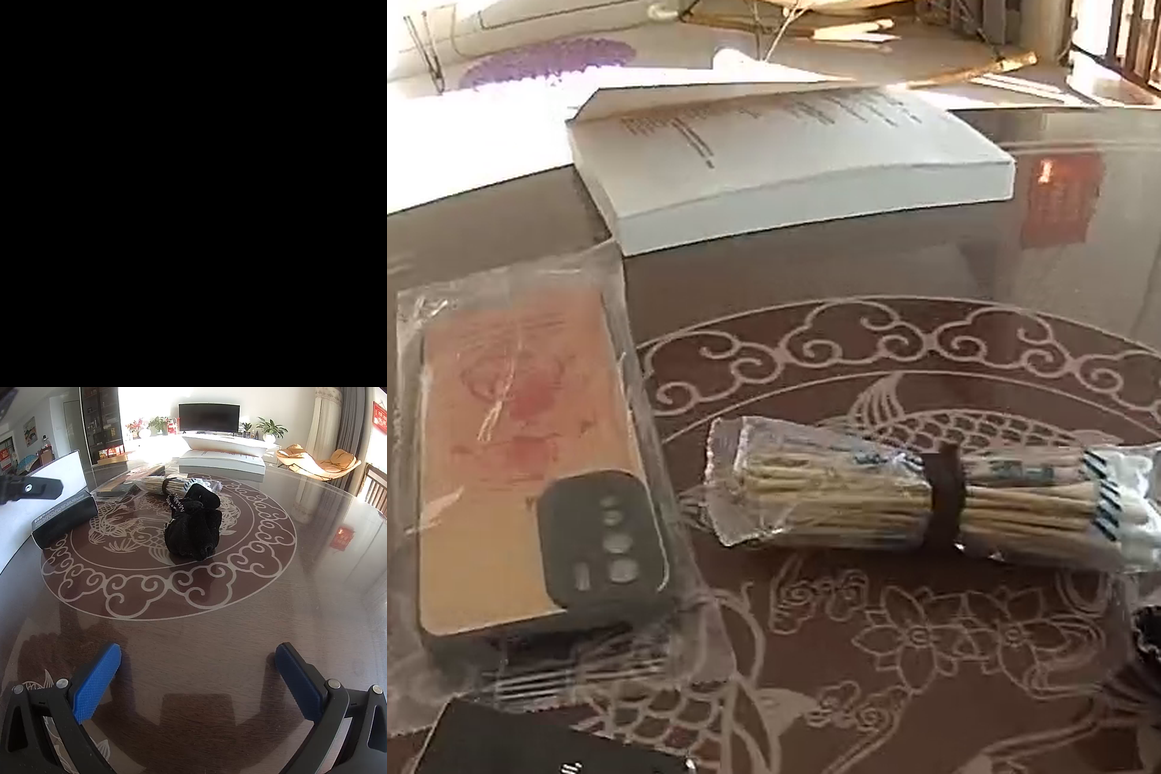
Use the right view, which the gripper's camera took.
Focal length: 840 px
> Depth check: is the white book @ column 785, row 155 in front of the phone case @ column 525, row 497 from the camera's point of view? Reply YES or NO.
NO
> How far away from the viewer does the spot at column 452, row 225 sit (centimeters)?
Approximately 40.3 centimeters.
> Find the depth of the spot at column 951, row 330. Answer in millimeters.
I'd estimate 325 millimeters.
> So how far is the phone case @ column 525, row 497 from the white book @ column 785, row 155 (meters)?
Roughly 0.220 meters.
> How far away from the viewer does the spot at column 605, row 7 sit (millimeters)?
I'd say 2405 millimeters.
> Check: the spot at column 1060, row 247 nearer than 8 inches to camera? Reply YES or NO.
NO
